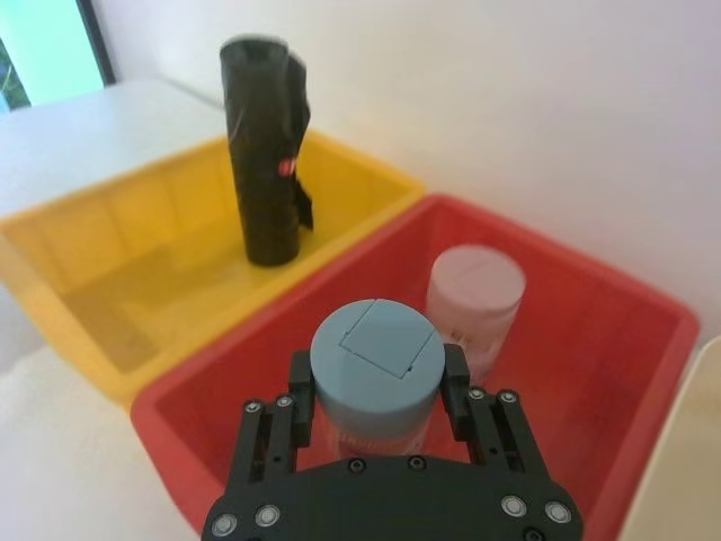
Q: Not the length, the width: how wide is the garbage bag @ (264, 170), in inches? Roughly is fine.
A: Around 2 inches, I'd say.
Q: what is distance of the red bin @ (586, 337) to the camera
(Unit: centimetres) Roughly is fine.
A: The camera is 28 centimetres from the red bin @ (586, 337).
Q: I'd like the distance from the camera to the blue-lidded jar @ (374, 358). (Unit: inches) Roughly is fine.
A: That's 6 inches.
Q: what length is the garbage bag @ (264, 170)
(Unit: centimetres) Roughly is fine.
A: Around 16 centimetres long.
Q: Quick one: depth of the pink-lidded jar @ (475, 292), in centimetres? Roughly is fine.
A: Depth: 23 centimetres.
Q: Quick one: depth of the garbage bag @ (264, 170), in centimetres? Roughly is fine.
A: That's 30 centimetres.
